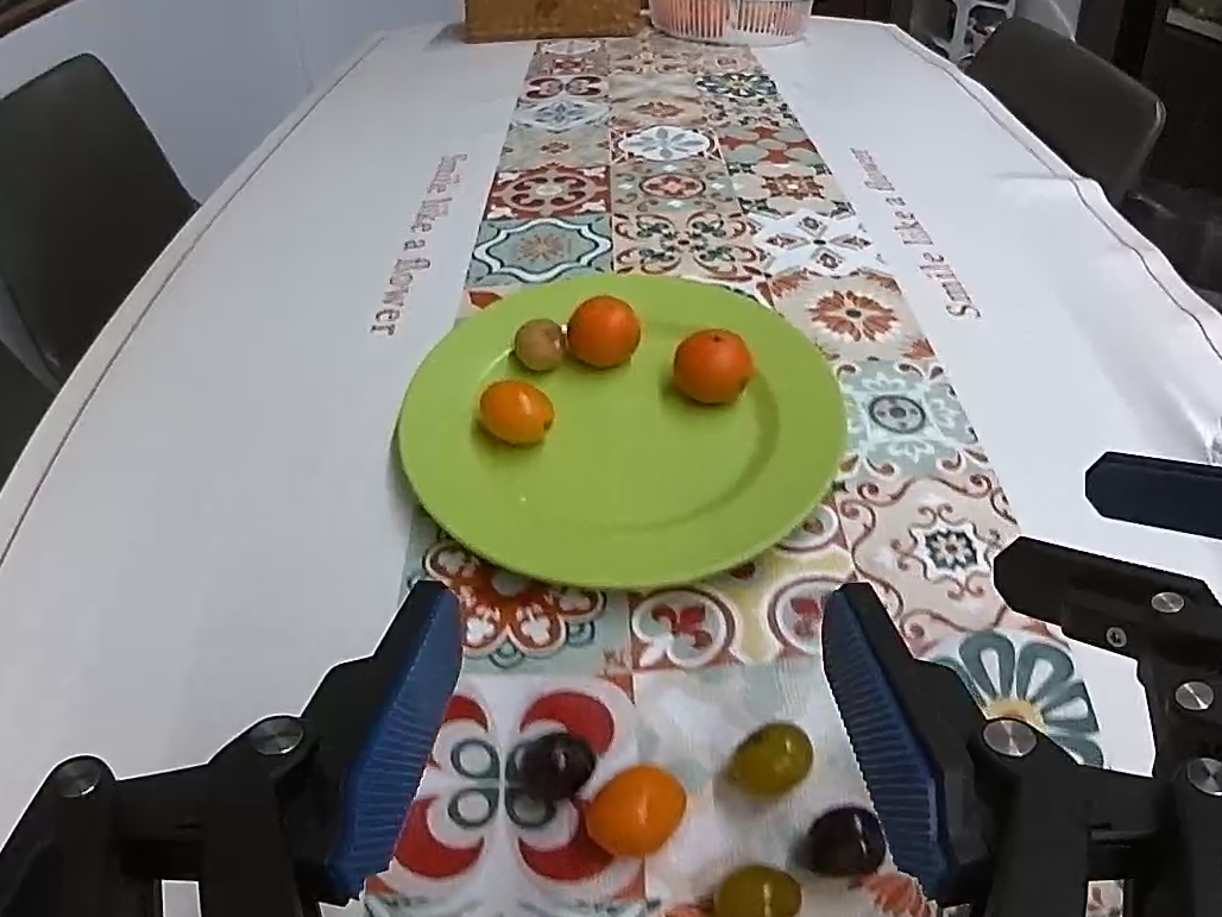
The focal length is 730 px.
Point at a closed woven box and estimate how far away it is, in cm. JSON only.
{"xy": [550, 1], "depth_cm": 91.1}
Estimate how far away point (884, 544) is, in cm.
31.7
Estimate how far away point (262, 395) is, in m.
0.393
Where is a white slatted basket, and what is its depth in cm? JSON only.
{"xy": [734, 1], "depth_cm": 88.8}
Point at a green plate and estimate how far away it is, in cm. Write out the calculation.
Pixel: (650, 503)
Endpoints: (398, 415), (845, 447)
Size in pixels = √((845 - 398)² + (447 - 415)²) = 448 px
Actual size ≈ 21.7 cm
Distance from the camera = focal length × actual size / size in pixels = 730 × 21.7 / 448 = 35.4 cm
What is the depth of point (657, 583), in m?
0.280
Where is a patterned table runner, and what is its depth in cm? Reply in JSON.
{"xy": [650, 171], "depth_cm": 59.5}
